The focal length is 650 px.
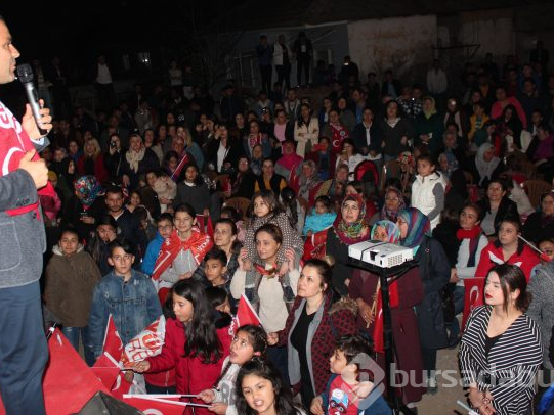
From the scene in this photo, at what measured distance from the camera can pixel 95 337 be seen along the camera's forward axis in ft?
16.5

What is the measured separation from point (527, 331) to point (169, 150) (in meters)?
7.51

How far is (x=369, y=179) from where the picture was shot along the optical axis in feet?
28.8

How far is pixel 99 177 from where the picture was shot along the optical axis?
10.2 metres

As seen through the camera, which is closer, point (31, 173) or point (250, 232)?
point (31, 173)

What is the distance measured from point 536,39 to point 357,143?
10.8 meters

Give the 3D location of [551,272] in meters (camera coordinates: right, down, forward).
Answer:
(1.84, 0.44, 4.41)

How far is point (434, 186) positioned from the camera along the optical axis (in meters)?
7.03

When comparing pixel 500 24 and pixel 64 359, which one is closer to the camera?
pixel 64 359

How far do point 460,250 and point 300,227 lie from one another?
2248 mm

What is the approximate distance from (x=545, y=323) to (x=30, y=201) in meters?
3.45

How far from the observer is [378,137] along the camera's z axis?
407 inches

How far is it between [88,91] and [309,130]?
9.32m

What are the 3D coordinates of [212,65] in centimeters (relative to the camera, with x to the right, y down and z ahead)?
(-179, -392, 1800)

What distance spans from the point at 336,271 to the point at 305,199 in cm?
300

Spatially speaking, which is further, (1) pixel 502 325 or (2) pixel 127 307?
(2) pixel 127 307

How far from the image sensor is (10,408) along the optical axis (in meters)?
2.36

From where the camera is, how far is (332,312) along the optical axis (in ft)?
13.6

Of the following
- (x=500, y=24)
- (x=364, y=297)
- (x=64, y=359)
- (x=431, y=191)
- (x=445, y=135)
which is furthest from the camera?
(x=500, y=24)

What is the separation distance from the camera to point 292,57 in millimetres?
16370

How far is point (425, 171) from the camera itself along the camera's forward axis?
708 cm

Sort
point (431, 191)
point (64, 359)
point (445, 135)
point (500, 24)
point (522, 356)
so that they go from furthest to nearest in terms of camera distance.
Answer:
1. point (500, 24)
2. point (445, 135)
3. point (431, 191)
4. point (522, 356)
5. point (64, 359)

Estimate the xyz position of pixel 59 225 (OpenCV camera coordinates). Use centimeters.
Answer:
(-248, 20, 738)
